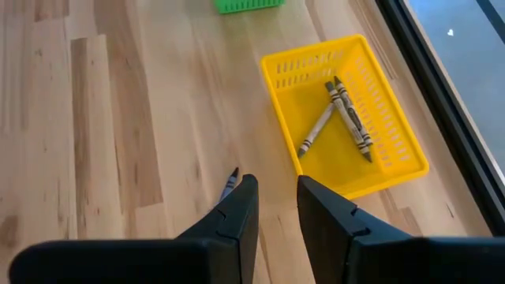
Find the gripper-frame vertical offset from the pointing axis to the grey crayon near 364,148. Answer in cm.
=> 4.8 centimetres down
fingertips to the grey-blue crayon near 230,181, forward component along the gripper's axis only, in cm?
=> ~14.2 centimetres
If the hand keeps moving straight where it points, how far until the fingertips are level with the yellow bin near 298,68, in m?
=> ~0.190 metres
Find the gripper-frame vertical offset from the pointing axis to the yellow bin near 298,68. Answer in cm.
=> 3.3 centimetres up
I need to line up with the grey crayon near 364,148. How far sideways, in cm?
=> 10.4 centimetres to the right
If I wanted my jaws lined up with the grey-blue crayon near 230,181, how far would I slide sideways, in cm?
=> 3.9 centimetres to the left
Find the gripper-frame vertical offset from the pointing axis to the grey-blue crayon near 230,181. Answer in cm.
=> 7.7 centimetres down
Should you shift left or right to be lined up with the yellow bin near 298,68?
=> Right
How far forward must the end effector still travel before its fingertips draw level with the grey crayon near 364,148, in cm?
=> ~16.0 centimetres
